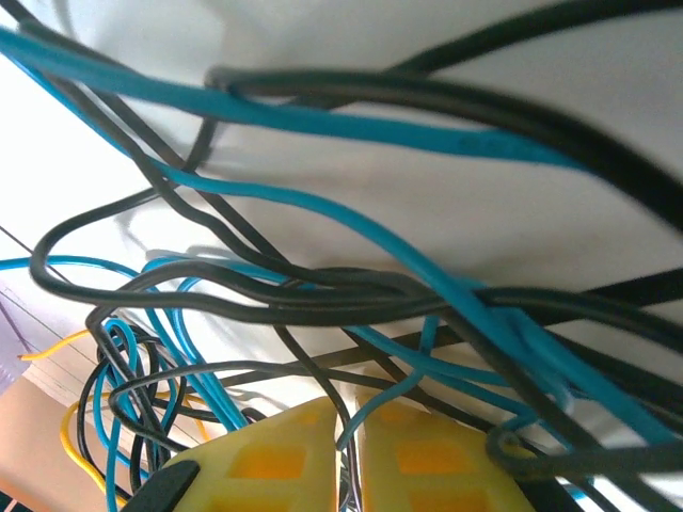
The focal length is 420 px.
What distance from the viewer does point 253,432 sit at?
73 mm

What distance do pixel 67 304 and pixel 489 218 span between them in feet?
0.552

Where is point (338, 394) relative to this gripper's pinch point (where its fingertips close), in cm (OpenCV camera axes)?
(-0.3, -0.4, 0.2)

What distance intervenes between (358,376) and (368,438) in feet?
0.055

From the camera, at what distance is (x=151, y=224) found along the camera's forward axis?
0.085 m

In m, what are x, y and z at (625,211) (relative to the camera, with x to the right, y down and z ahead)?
(0.026, -0.004, 0.038)

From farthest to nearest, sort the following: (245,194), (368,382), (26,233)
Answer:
1. (26,233)
2. (368,382)
3. (245,194)

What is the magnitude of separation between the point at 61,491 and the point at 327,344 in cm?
67.1

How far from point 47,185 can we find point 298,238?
0.218 ft

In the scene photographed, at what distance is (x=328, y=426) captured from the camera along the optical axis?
75mm

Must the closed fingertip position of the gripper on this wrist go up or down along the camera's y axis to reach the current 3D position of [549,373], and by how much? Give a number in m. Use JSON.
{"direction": "up", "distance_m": 0.019}

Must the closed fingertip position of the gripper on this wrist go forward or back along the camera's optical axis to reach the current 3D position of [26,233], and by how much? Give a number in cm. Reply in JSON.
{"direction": "forward", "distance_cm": 3.1}

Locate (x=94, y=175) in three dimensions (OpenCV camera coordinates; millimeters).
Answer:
(-48, -16, 81)

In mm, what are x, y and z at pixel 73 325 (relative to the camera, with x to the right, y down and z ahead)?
(-117, 29, 182)

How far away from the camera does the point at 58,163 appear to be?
8.4 centimetres

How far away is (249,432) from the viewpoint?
73mm

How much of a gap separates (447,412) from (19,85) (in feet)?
0.313

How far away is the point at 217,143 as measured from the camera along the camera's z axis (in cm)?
5.8

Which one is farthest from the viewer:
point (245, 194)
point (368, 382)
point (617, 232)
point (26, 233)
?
point (26, 233)

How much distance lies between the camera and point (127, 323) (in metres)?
0.135

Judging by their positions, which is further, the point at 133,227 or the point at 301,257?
the point at 133,227

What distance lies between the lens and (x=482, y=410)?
0.077 meters

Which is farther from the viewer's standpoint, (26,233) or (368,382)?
(26,233)

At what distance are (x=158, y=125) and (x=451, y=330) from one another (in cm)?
5.3

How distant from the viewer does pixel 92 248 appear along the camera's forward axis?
0.111m

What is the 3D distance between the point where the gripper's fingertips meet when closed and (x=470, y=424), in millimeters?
26

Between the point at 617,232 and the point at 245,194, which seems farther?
the point at 245,194
